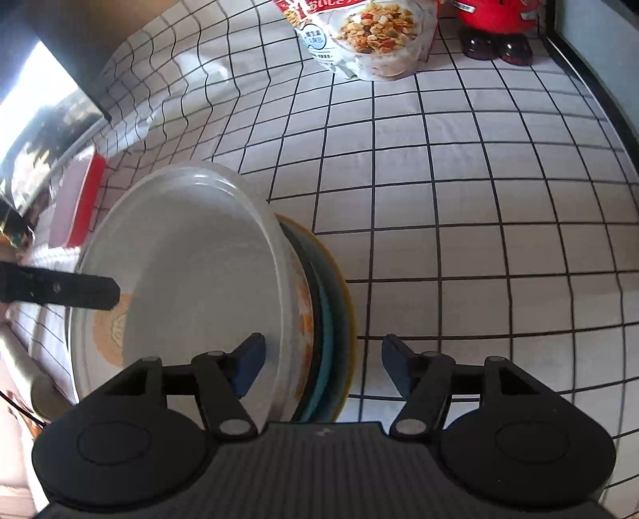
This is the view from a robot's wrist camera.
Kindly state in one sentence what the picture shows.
The picture shows a black gripper positioned beside a stack of round dishes on a grid-patterned cloth, with a few other household items around them.

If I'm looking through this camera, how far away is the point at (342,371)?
4.7 in.

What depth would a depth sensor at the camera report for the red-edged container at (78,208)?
12.6 in.

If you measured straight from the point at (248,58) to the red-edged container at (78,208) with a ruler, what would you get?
12.8 in.

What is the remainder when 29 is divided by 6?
The remainder is 5.

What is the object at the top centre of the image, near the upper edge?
A food packet

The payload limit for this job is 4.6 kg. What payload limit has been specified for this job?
4.6 kg

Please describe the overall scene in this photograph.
A black two-fingered gripper reaches in from the bottom of the view towards a stack of round dishes, with a large whitish one on top and blue-green ones beneath. The surface is covered by a white cloth with a dark grid pattern. A food packet and a red figure with dark feet are at the top, while a red-edged container and a shiny metallic object are on the left.

